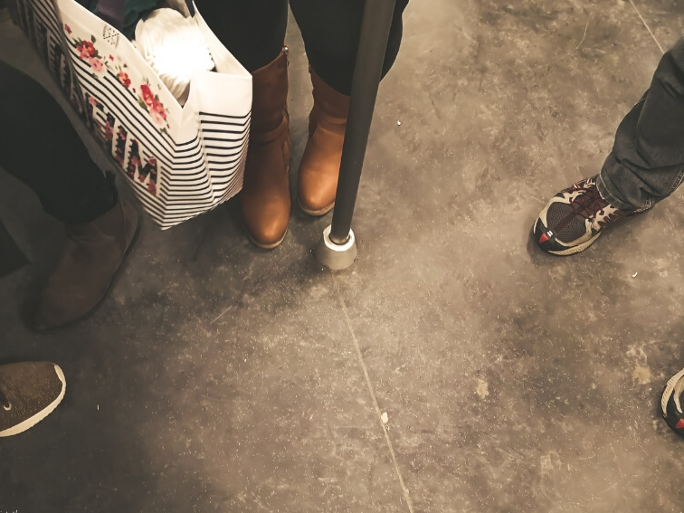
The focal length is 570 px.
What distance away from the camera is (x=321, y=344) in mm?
971

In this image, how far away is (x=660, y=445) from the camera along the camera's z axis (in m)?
0.92

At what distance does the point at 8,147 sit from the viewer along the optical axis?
0.70 m

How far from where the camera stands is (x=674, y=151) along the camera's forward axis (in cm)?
86

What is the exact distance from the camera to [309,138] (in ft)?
3.47

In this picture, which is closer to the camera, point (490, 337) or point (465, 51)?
point (490, 337)

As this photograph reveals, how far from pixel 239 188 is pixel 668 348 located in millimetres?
791

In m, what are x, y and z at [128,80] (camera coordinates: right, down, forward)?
(-0.23, -0.19, 0.61)

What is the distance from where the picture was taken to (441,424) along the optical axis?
36.4 inches

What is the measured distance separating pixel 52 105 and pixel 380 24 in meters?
0.44

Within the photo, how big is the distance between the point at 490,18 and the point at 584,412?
2.99 feet

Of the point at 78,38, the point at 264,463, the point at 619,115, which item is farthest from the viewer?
the point at 619,115

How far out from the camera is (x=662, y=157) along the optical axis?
0.87 meters

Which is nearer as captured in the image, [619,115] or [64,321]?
[64,321]

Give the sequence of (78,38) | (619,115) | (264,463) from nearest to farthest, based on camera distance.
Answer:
(78,38) → (264,463) → (619,115)

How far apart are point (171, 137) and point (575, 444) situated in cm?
77

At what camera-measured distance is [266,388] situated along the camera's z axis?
0.94m

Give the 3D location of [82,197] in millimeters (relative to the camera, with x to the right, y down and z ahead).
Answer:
(-373, -85, 826)

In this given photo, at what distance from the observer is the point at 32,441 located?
2.92ft

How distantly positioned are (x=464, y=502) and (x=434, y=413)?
0.45ft

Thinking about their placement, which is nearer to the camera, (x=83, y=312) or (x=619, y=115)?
(x=83, y=312)

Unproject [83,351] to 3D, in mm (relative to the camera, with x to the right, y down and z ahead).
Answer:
(-430, 158, 957)

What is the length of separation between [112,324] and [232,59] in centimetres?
55
